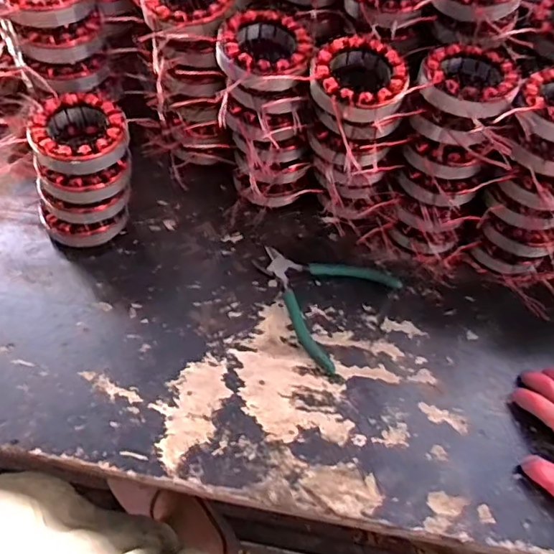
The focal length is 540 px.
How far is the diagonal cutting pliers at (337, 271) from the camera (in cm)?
56.4
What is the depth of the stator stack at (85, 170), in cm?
55.2
